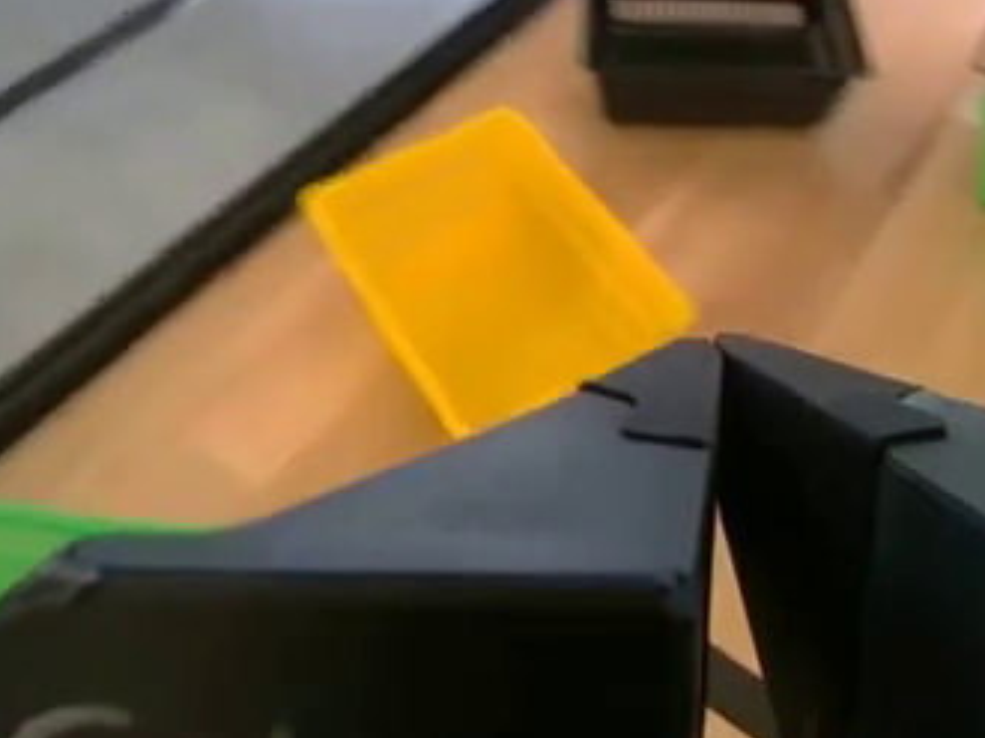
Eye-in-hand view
How far is the yellow basket near (496, 267) displaced sideways from the gripper fingers in centimetres?
Answer:
left by 6.9 centimeters
